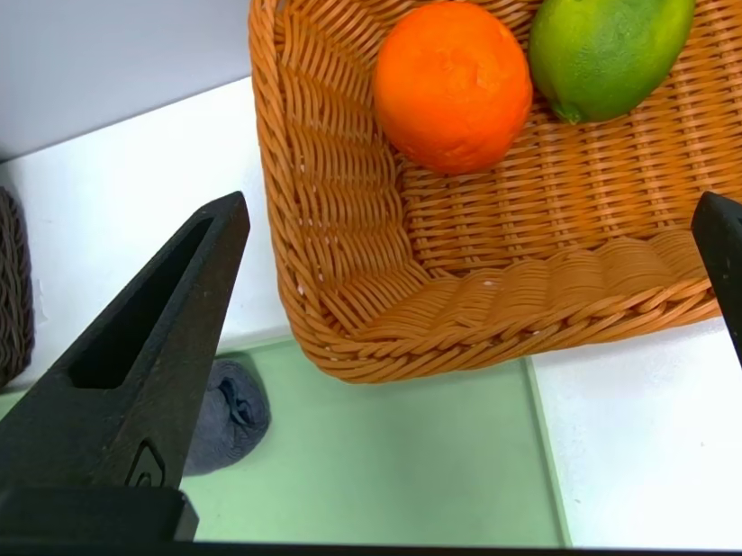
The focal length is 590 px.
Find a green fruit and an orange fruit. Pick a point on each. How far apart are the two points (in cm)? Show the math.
Green fruit: at (615, 13), depth ≈ 23.2 cm
Orange fruit: at (451, 76), depth ≈ 23.9 cm
Gap in the image plane ≈ 6.9 cm
Depth gap = 23.9 - 23.2 = 0.7 cm
Total distance = √(gap in the image plane² + depth gap²) = √(6.9² + 0.7²) = 6.9 cm
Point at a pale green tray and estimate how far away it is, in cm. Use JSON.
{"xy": [395, 463], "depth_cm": 30.1}
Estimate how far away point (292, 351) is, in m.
0.328
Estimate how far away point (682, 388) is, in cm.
27.2
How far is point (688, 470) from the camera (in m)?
0.265
